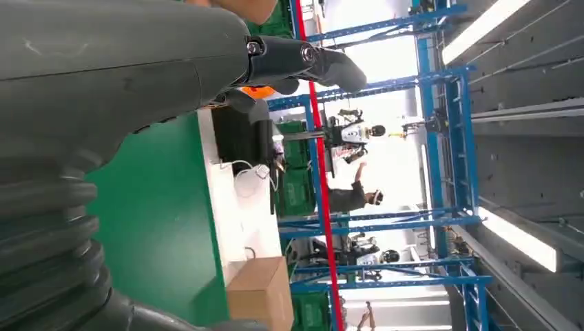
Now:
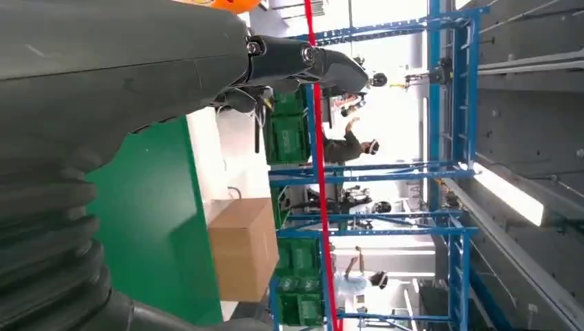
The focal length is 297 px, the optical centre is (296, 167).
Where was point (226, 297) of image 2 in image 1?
out of view
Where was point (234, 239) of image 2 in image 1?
[252, 301]
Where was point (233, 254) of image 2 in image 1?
[251, 316]
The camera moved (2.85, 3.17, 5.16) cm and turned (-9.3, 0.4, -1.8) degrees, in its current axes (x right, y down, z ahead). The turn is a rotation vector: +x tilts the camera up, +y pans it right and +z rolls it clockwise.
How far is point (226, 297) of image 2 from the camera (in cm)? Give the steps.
Match in image 1: out of view, so can't triangulate
Estimated depth: about 76.9 cm
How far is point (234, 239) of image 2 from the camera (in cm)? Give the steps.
Match in image 1: (252, 301)
Lens distortion: small
Corrected for the turn = (252, 301) rotated by (9.3, -0.4, 1.8) degrees = (249, 245)
Parallax in x = 249 - 234 = 15 px
Pixels from centre = 249 - 296 = -47 px
Depth = (focal length * move right - pixels from centre * move ahead) / parallax = (297 * 2.85 - (-47) * 5.16) / 15 = (846.45 - (-242.52)) / 15 = 1088.97 / 15 = 72.6 cm
